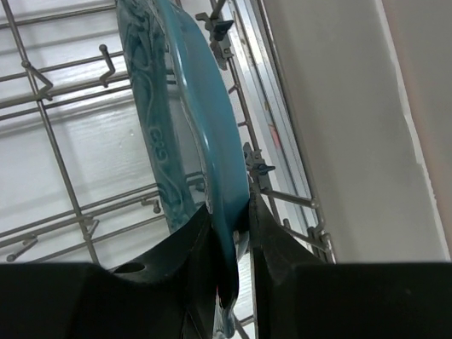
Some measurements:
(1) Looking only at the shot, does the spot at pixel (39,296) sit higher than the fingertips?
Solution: no
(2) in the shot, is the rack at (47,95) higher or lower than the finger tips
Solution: higher
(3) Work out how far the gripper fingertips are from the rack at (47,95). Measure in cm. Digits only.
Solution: 23.0
